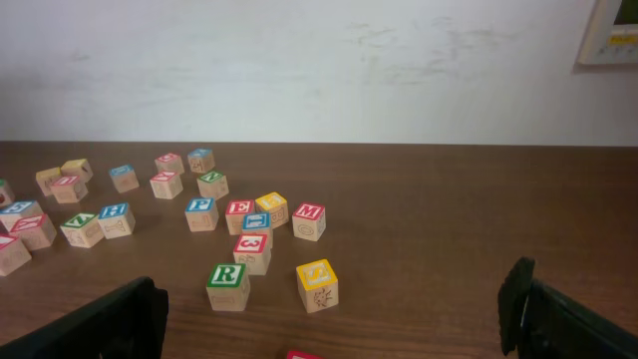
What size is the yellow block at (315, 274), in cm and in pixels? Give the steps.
Real size ≈ 3.0 cm
Endpoints: (301, 279), (332, 269)
Size in the image = sqrt((332 - 301)^2 + (279 - 269)^2) = 33 px
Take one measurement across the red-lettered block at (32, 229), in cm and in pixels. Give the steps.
Real size ≈ 3.9 cm
Endpoints: (29, 217), (37, 248)
Size in the image = sqrt((37 - 29)^2 + (248 - 217)^2) = 32 px
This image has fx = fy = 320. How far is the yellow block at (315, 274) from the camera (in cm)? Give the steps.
Distance from the camera = focal length * real size / size in the image = 320 * 3.0 / 33 = 29.1 cm
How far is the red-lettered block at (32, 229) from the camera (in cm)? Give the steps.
Distance from the camera = focal length * real size / size in the image = 320 * 3.9 / 32 = 39.0 cm
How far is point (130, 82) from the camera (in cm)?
62.9
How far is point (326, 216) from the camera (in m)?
0.423
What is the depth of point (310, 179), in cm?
51.2
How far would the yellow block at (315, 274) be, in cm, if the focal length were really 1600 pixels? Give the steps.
Distance from the camera = focal length * real size / size in the image = 1600 * 3.0 / 33 = 145.5 cm
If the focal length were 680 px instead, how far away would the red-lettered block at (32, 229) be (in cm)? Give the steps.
Distance from the camera = focal length * real size / size in the image = 680 * 3.9 / 32 = 82.9 cm
